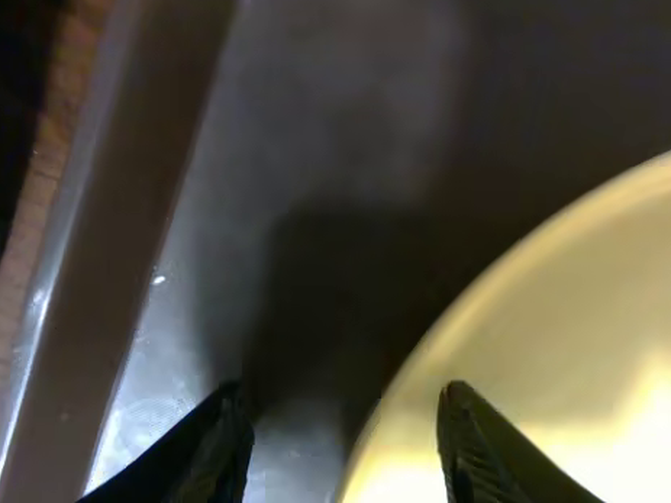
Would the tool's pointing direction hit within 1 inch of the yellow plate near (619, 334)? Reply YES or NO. NO
